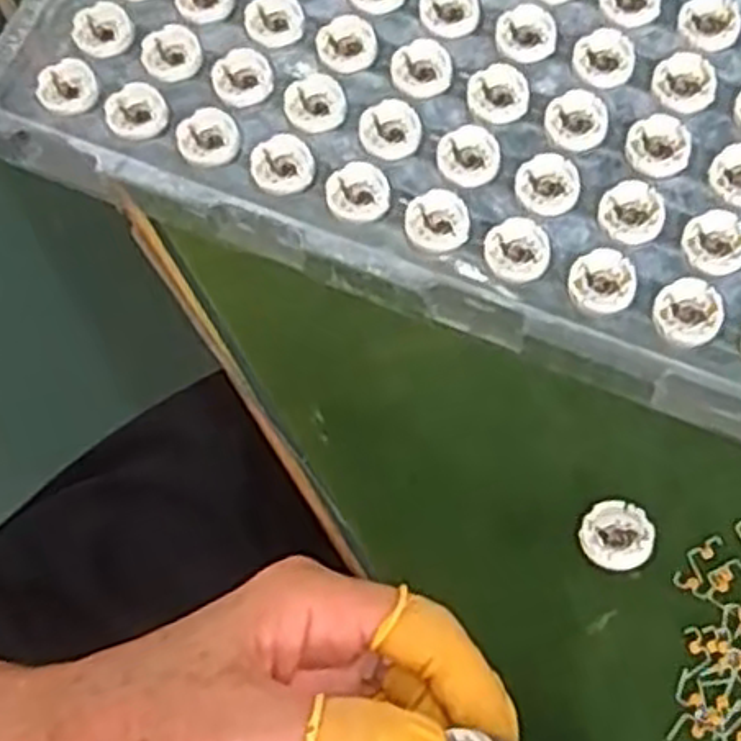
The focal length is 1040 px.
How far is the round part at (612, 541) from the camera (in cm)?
33.5
